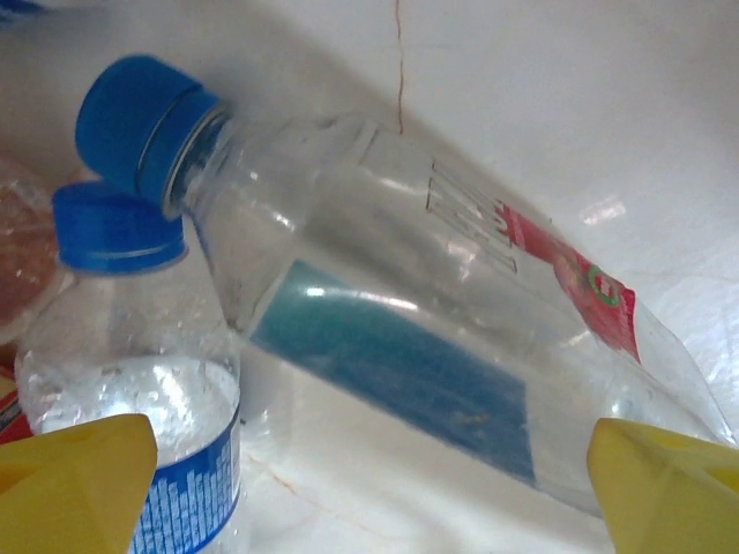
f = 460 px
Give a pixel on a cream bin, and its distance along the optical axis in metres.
I'd need a view that shows the cream bin, and this one doesn't.
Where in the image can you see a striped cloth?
I can't tell, because I don't see any striped cloth.
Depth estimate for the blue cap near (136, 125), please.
0.091 meters
